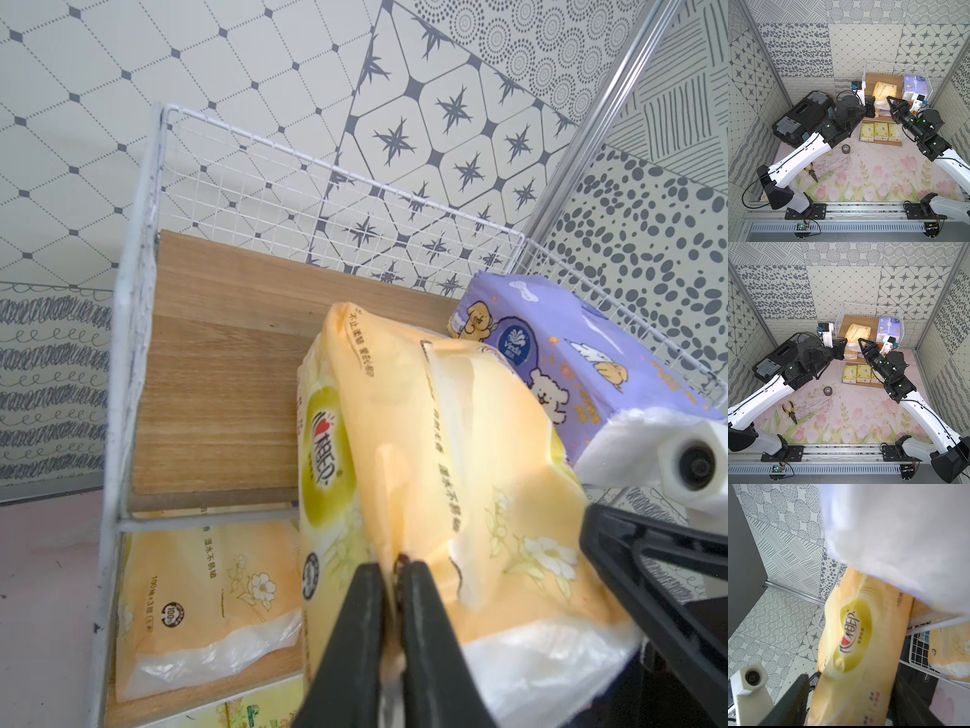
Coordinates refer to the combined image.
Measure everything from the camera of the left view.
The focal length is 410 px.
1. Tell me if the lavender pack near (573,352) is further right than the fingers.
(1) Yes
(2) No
1
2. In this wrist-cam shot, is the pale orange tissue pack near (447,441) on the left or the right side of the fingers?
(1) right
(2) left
1
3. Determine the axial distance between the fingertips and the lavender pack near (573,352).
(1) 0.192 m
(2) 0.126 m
2
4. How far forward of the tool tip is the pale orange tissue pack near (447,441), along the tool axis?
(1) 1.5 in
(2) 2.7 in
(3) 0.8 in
1
